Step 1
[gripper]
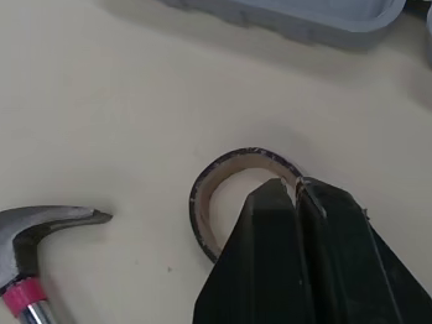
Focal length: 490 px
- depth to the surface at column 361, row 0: 0.166 meters
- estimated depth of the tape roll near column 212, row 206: 0.163 meters
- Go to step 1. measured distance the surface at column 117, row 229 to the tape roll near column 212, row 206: 0.034 meters
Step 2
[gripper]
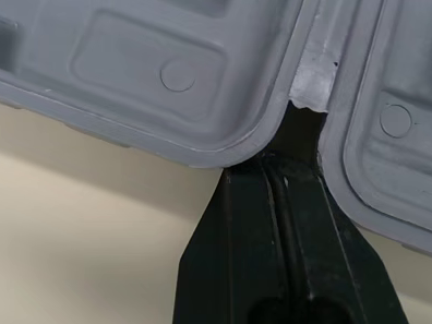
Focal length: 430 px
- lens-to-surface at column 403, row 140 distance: 0.097 meters
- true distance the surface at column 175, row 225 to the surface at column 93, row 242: 0.018 meters
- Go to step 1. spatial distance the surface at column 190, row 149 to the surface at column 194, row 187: 0.020 meters
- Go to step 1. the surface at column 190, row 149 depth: 0.173 meters
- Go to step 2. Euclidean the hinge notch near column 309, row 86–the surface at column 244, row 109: 0.017 meters
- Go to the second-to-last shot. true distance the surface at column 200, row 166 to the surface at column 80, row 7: 0.090 meters
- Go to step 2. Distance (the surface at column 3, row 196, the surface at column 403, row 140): 0.092 meters
